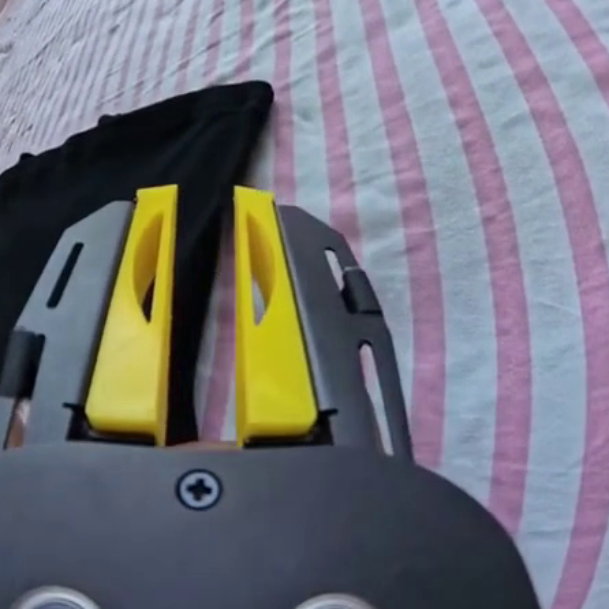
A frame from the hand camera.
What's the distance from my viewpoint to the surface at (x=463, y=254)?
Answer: 24.3 centimeters
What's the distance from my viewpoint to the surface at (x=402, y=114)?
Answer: 26.9 centimeters
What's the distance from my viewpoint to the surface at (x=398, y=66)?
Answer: 27.5 centimeters
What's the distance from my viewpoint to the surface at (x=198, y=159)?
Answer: 32.9 centimeters
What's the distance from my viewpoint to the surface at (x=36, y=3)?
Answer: 107.0 centimeters
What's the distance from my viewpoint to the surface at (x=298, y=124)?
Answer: 31.6 centimeters
